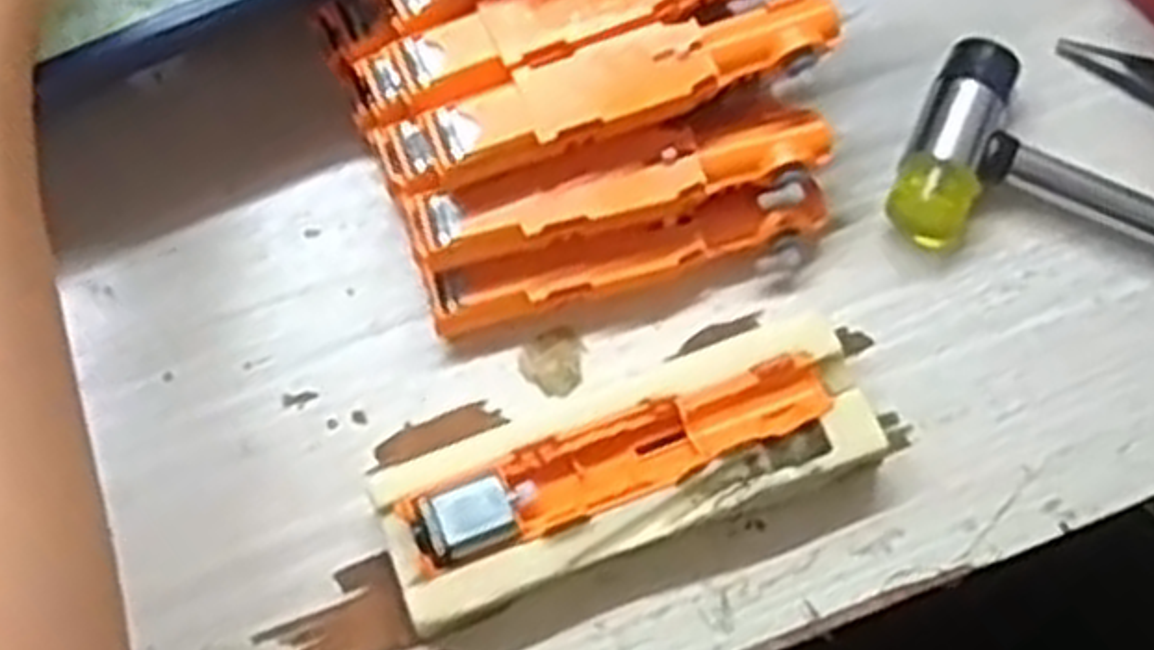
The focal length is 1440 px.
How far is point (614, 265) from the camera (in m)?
0.410
